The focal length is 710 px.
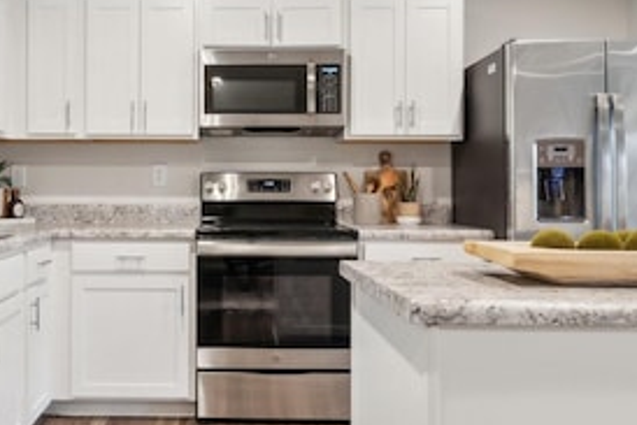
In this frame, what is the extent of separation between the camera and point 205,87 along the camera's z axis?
3.63m

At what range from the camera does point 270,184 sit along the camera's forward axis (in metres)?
4.00

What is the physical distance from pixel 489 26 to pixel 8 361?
316 centimetres

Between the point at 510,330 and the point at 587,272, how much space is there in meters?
0.23

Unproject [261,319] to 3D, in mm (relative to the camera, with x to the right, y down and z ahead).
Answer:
(-286, 506, 3409)

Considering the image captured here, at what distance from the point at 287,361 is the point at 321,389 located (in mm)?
205

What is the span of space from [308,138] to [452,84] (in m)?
0.82

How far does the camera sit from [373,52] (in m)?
3.77

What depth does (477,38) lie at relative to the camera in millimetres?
4233

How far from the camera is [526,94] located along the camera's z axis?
132 inches

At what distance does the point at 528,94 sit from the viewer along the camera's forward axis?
336 cm

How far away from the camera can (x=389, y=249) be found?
3505 mm

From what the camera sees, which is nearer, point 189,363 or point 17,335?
point 17,335

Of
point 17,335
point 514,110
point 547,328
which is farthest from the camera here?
point 514,110

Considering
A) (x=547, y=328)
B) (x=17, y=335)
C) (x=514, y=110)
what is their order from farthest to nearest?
1. (x=514, y=110)
2. (x=17, y=335)
3. (x=547, y=328)

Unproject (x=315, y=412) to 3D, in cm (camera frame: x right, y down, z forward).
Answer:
(-4, 94, 343)

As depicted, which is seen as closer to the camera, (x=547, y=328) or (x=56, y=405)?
(x=547, y=328)

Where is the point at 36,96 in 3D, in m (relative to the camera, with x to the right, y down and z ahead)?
(-1.49, -0.61, 3.55)

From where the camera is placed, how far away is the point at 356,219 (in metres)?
4.03

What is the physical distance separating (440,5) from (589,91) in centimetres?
89

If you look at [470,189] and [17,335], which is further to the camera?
[470,189]

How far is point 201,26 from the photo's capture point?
3627 mm

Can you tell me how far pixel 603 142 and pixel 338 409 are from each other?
5.53 feet
